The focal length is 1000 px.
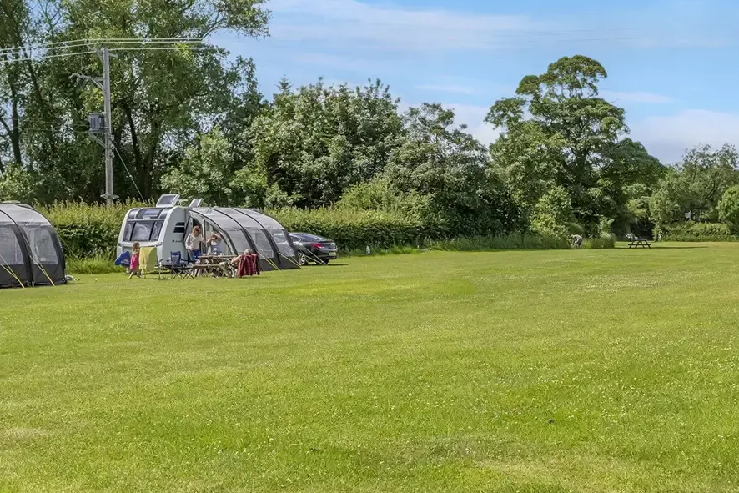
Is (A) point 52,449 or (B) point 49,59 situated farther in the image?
(B) point 49,59

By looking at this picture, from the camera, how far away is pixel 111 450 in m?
8.03

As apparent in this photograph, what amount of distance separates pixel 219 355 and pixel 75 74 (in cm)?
4310

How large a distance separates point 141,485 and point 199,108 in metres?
51.3

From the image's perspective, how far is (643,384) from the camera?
34.2 feet

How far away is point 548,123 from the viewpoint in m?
61.7

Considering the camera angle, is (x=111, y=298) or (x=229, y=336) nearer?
(x=229, y=336)

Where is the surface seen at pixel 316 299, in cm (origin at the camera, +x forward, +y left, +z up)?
(2143, 111, -112)

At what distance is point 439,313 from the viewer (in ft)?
59.4

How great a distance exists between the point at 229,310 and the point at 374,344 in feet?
19.1

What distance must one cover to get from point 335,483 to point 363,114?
4797 centimetres

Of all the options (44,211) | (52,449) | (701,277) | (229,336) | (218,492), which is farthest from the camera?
(44,211)

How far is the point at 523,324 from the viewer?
15971 millimetres

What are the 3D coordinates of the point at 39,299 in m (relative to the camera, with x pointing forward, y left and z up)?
(22.34, 7.20, -1.17)

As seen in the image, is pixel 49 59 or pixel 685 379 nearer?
pixel 685 379

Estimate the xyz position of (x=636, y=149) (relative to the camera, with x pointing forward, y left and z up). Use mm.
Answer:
(61587, -16802, 6072)

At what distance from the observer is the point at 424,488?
6856mm

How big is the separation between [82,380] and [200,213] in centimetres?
2219

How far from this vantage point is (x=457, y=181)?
53.1m

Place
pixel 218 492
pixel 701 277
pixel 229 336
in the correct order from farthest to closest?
pixel 701 277, pixel 229 336, pixel 218 492

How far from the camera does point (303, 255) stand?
127 feet

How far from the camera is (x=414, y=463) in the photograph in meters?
7.49

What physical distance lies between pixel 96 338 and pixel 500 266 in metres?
22.0
